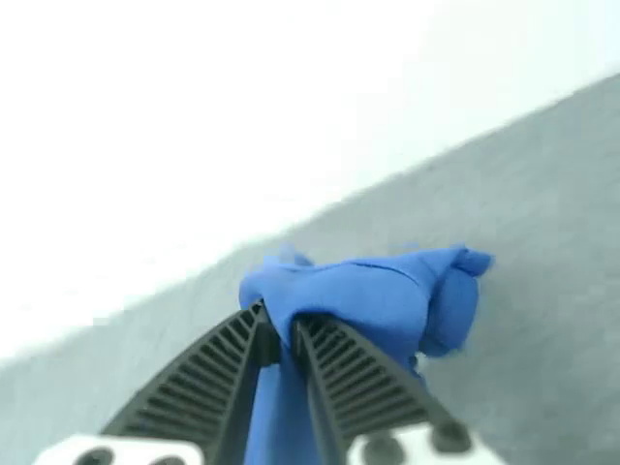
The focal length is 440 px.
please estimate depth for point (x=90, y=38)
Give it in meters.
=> around 0.386 meters
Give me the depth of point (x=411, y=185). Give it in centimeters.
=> around 49.8 centimeters
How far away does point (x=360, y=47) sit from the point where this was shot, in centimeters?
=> around 43.6 centimeters
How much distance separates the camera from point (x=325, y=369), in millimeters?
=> around 98 millimeters
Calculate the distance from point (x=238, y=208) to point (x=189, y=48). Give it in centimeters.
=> around 19.8 centimeters
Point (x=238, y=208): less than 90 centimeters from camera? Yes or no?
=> yes
